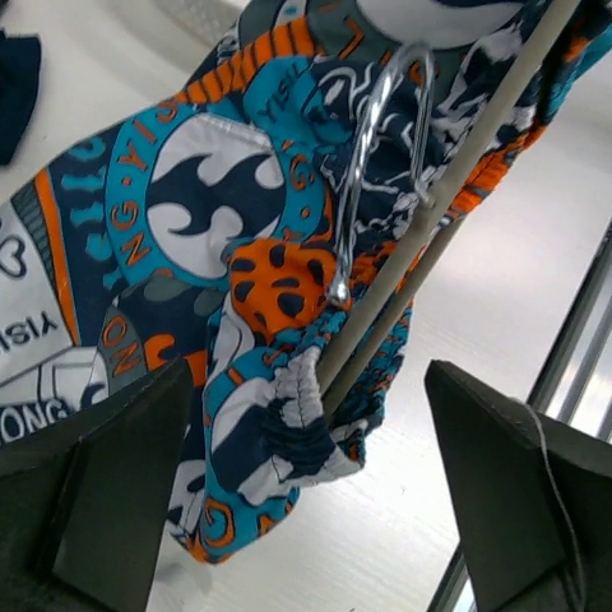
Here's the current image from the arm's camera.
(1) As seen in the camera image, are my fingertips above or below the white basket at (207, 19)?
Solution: Below
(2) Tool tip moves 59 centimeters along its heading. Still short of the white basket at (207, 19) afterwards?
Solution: No
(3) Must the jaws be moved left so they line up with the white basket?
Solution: Yes
